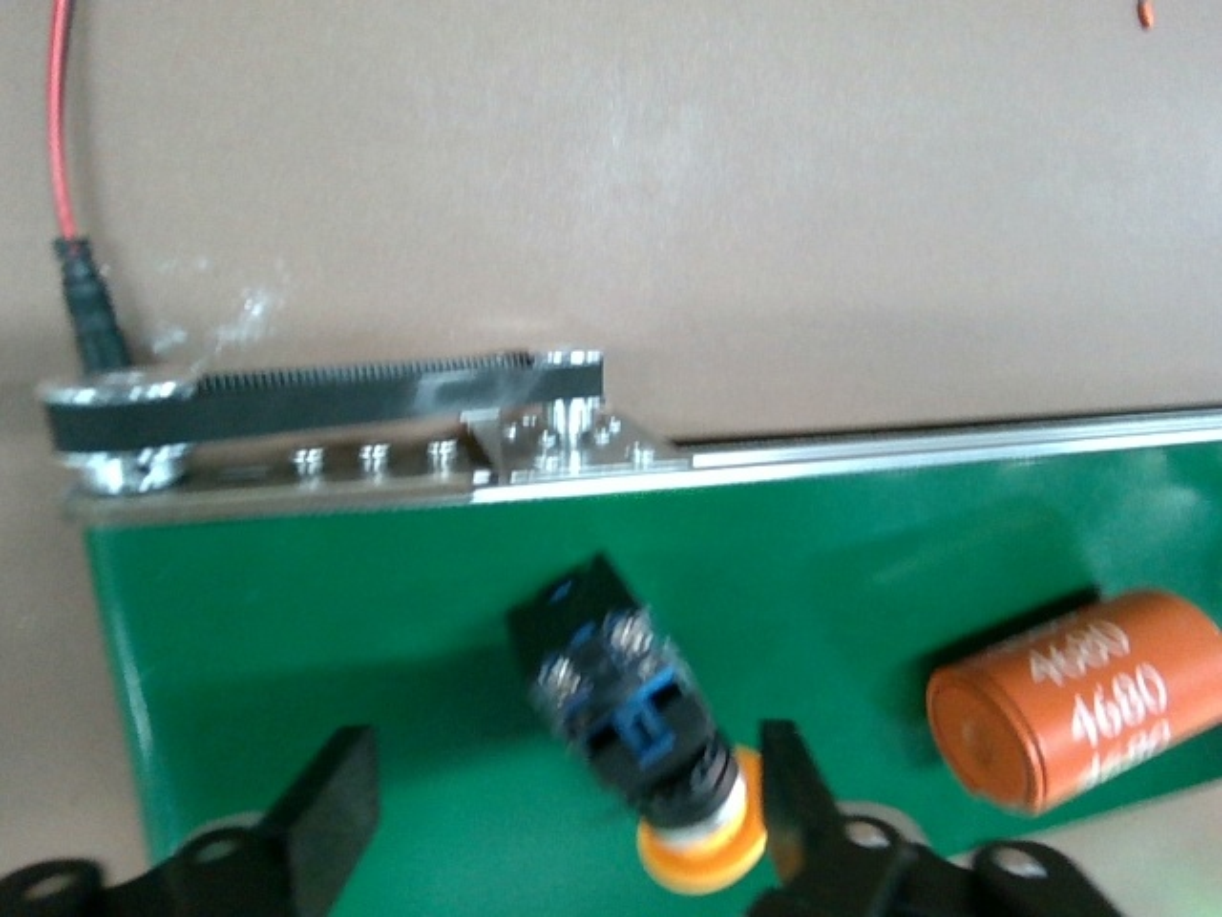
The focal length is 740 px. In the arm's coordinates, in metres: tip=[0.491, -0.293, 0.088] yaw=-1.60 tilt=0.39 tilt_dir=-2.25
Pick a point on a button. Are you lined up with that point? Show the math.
Button: pixel (640, 717)
Where the gripper would land: (561, 724)
Offset right in the picture ≈ 0.017 m
Offset up in the picture ≈ 0.002 m
Picture right, in the arm's axes = (cos(yaw), sin(yaw)) = (cos(-1.60), sin(-1.60)) = (-0.029, -1.000)
Picture up, in the arm's axes = (-sin(yaw), cos(yaw)) = (1.000, -0.029)
Move = offset right × picture right + offset up × picture up = 0.017 × (-0.029, -1.000) + 0.002 × (1.000, -0.029) = (0.002, -0.017) m
New position = tip + move = (0.491, -0.293) + (0.002, -0.017) = (0.493, -0.310) m
Length of the move = √(0.002² + (-0.017)²) = 0.017 m
Lined up (within 0.02 m)? 0.017 < 0.02, so yes
